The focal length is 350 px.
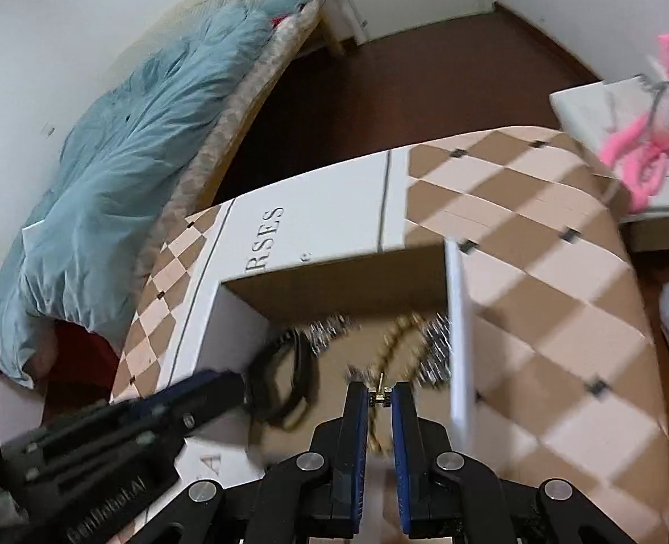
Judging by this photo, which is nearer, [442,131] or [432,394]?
[432,394]

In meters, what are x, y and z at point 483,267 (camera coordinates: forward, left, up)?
(0.246, -0.111, 0.005)

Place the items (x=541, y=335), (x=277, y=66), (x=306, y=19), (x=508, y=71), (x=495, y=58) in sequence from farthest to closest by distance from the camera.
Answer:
1. (x=306, y=19)
2. (x=495, y=58)
3. (x=508, y=71)
4. (x=277, y=66)
5. (x=541, y=335)

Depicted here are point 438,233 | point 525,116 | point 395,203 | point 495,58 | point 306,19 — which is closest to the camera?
point 438,233

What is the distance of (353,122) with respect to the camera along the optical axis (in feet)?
4.463

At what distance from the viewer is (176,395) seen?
0.446 feet

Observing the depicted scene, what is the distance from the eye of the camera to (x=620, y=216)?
1.027 ft

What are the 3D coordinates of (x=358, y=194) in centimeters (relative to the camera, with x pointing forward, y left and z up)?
(35.6, -2.3, 8.0)

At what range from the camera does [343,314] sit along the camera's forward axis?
273mm

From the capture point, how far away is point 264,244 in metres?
0.381

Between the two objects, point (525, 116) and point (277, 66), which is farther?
point (277, 66)

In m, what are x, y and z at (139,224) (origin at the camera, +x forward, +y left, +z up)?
(0.524, 0.331, 0.086)

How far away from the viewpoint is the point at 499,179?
0.285 meters

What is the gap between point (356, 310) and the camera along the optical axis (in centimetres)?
26.6

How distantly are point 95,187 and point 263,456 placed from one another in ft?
1.684

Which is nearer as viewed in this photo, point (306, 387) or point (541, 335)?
point (541, 335)

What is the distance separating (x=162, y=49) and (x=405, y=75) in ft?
4.339

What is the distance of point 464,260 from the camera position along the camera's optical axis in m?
0.257

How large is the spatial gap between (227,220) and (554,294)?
39.2cm

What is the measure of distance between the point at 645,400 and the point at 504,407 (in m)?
0.096

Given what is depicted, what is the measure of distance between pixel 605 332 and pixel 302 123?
160.2cm

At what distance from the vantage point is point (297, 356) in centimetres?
25.6

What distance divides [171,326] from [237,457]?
0.198m
